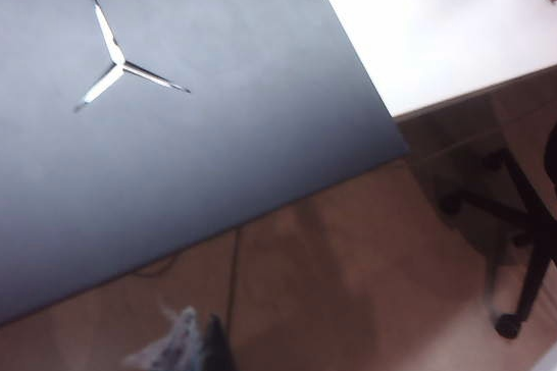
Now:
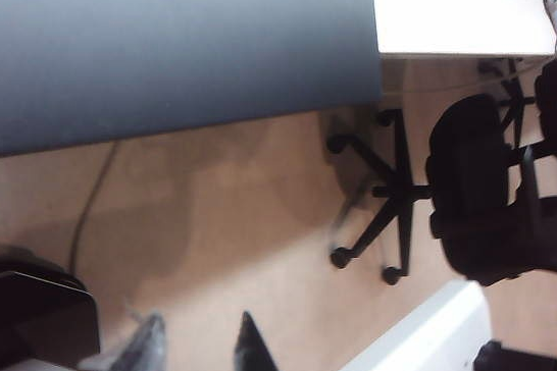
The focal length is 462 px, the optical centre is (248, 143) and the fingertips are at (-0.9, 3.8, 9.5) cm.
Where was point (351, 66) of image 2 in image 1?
[366, 135]
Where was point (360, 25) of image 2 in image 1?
[364, 104]
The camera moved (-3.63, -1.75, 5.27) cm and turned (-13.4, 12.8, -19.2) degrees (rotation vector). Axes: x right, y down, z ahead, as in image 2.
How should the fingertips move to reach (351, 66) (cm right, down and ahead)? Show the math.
In image 1: (366, 135)
Lens distortion: small
Without the rotation = (366, 135) rotated by (13.4, -12.8, 19.2) degrees = (277, 51)
Shift in x = 277 - 351 = -74 px
Pixels from centre = 277 - 248 = 29 px
Depth = (focal length * move right - pixels from centre * move ahead) / shift = (462 * (-3.63) - 29 * 5.27) / (-74) = (-1677.06 - 152.83) / (-74) = -1829.89 / (-74) = 24.7 cm
Right of the camera = (x - centre x) * depth / focal length = (351 - 248) * 24.7 / 462 = 5.5 cm
Down from the camera = (y - centre y) * depth / focal length = (66 - 143) * 24.7 / 462 = -4.1 cm
Offset = (right, down, depth) - fingertips = (5.5, -4.1, 24.7) - (-0.9, 3.8, 9.5) = (6.4, -7.9, 15.2) cm
Is that point where the fingertips would close? no
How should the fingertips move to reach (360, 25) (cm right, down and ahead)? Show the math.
In image 1: (364, 104)
Lens distortion: small
Without the rotation = (364, 104) rotated by (13.4, -12.8, 19.2) degrees = (287, 20)
Shift in x = 287 - 360 = -73 px
Pixels from centre = 287 - 248 = 39 px
Depth = (focal length * move right - pixels from centre * move ahead) / shift = (462 * (-3.63) - 39 * 5.27) / (-73) = (-1677.06 - 205.53) / (-73) = -1882.59 / (-73) = 25.8 cm
Right of the camera = (x - centre x) * depth / focal length = (360 - 248) * 25.8 / 462 = 6.3 cm
Down from the camera = (y - centre y) * depth / focal length = (25 - 143) * 25.8 / 462 = -6.6 cm
Offset = (right, down, depth) - fingertips = (6.3, -6.6, 25.8) - (-0.9, 3.8, 9.5) = (7.2, -10.4, 16.3) cm
Is that point where the fingertips would close? no
